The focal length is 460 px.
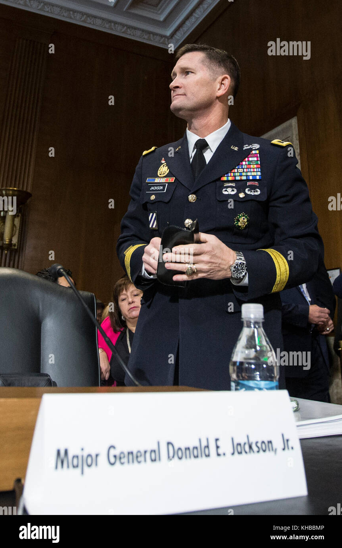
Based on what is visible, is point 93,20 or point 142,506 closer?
point 142,506

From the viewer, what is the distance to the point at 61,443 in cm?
34

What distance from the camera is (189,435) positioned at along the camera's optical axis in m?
0.37

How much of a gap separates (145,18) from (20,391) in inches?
207

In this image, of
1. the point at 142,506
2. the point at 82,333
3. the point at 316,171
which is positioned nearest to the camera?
the point at 142,506

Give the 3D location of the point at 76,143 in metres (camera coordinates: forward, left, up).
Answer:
(4.78, 0.97, 1.35)

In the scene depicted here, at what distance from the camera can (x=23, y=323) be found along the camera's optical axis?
1047 millimetres

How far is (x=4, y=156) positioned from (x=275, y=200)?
12.7 feet

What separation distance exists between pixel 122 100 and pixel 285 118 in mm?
2213

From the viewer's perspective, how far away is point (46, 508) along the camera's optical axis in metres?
0.32

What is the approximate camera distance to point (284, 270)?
964 millimetres

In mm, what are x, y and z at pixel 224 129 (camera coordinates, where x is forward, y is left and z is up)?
(1215, -140, 377)

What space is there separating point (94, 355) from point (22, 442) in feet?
2.23

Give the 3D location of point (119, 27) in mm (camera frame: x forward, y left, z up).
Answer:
(5015, 554, 2661)

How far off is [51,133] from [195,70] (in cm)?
379

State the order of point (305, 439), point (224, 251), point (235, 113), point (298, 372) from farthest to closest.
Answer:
point (235, 113) → point (298, 372) → point (224, 251) → point (305, 439)

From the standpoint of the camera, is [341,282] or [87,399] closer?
[87,399]

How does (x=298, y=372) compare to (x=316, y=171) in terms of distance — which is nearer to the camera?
(x=298, y=372)

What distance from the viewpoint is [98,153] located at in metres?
4.88

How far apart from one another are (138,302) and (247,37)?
291 centimetres

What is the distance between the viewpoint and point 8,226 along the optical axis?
13.9 feet

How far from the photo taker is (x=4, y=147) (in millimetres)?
4402

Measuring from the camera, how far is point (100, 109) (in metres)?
4.94
